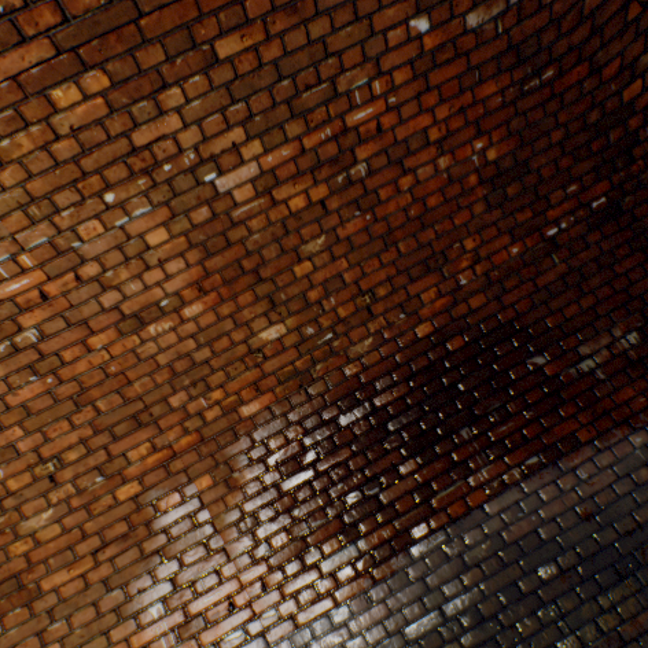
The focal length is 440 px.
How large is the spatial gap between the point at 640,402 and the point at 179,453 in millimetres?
3057

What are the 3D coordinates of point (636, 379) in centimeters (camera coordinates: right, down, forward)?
(209, 39, 298)

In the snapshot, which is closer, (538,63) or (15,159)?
(15,159)

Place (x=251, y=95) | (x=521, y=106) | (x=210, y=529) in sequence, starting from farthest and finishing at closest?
(x=521, y=106) → (x=210, y=529) → (x=251, y=95)

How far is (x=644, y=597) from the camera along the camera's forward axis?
2518mm

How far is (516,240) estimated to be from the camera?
312 centimetres

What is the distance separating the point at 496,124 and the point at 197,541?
10.7 ft

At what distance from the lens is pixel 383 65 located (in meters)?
2.52

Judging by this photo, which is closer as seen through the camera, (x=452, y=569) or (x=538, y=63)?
(x=452, y=569)

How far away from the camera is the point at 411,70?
2593 mm

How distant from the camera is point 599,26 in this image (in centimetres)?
284

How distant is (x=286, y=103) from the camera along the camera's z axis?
2.41 m

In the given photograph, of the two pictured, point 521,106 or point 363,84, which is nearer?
point 363,84

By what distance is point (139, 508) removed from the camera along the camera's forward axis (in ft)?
8.86

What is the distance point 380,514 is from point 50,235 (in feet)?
8.16

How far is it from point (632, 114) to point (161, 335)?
3.44 m

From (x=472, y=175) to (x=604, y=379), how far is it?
163 cm

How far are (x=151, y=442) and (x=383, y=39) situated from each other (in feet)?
8.77

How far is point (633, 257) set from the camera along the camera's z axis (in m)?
3.22

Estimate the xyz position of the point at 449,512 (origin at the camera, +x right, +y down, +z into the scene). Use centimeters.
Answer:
(80, 121, 273)

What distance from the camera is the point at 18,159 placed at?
2034 millimetres

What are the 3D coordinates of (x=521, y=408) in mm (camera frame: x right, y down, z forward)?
(1315, 576, 2939)

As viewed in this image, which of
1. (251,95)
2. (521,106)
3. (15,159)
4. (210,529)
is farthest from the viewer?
(521,106)
